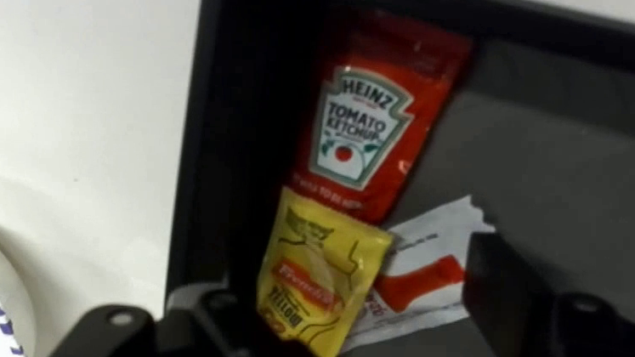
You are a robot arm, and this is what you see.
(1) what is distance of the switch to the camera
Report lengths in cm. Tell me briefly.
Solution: I don't see any switch in this image.
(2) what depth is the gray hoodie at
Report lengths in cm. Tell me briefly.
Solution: The camera can't see the gray hoodie from here.
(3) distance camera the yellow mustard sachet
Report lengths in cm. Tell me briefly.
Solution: Measured from the camera, the yellow mustard sachet is 20.0 centimetres away.
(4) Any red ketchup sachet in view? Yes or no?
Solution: Yes.
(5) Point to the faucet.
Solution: I can't find the faucet in this picture.
